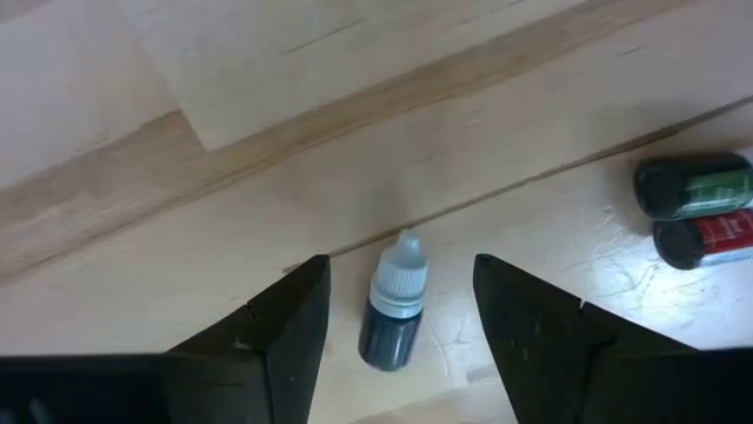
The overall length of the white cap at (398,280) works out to 27 millimetres.
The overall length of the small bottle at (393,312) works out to 48 millimetres.
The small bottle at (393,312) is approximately 17 millimetres in width.
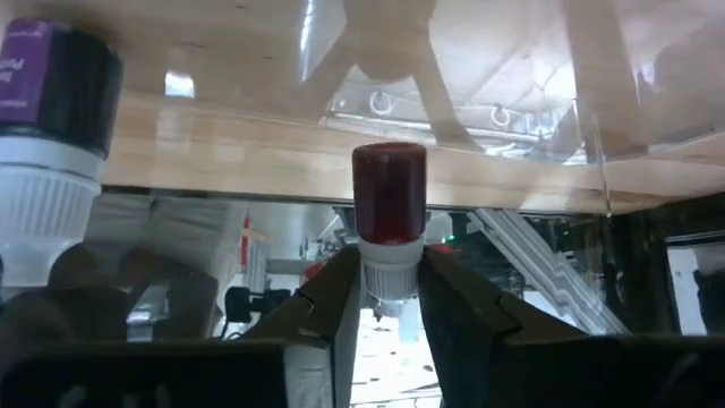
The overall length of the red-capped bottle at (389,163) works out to 40 millimetres.
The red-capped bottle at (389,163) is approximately 17 millimetres in width.
